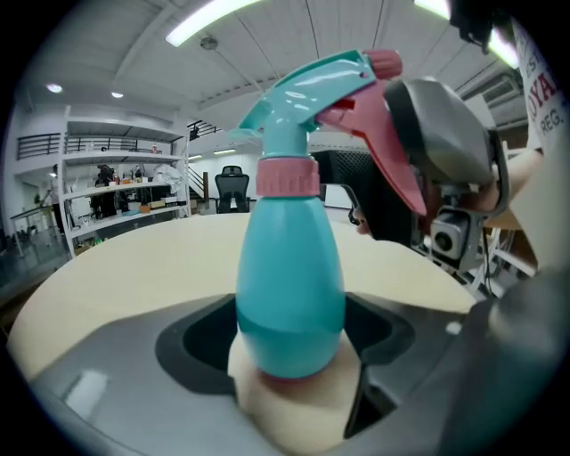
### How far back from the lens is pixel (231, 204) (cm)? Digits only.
202.3

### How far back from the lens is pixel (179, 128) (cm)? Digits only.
187.9

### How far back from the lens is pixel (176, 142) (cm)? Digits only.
190.5

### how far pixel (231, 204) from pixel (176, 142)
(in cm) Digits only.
180.2

